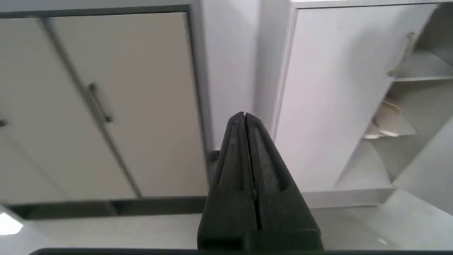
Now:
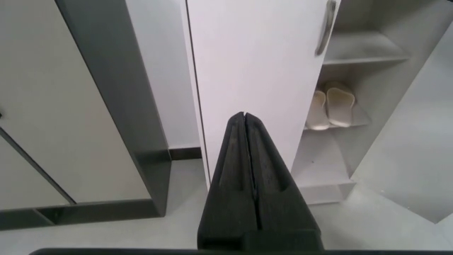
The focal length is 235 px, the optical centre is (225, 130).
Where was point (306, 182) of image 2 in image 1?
[349, 185]
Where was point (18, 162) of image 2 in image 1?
[110, 159]
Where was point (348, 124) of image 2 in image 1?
[397, 134]
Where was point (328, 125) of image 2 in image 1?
[378, 135]
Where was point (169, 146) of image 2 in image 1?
[215, 148]
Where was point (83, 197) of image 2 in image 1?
[150, 192]
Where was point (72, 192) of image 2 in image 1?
[143, 187]
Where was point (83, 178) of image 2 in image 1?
[158, 175]
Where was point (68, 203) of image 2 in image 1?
[134, 197]
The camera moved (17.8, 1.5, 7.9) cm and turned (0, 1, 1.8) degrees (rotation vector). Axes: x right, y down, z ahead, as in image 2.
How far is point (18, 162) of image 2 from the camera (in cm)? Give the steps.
Match in image 1: (110, 159)
Lens distortion: small
Without the rotation = (110, 159) rotated by (0, -1, -1.8) degrees = (106, 163)
Parallax in x = 106 − 18 = 88 px
Pixels from centre = 106 − 225 = -119 px
Depth = (focal length × move right − pixels from centre × move ahead) ÷ parallax = (235 × 17.8 − (-119) × 7.9) ÷ 88 = (4183 − (-940.1)) ÷ 88 = 5123.1 ÷ 88 = 58.2 cm
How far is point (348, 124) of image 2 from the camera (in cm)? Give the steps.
Match in image 1: (397, 134)
Lens distortion: small
Without the rotation = (397, 134) rotated by (0, -1, -1.8) degrees = (391, 129)
Parallax in x = 391 − 348 = 43 px
Pixels from centre = 391 − 225 = 166 px
Depth = (focal length × move right − pixels from centre × move ahead) ÷ parallax = (235 × 17.8 − 166 × 7.9) ÷ 43 = (4183 − 1311.4) ÷ 43 = 2871.6 ÷ 43 = 66.8 cm
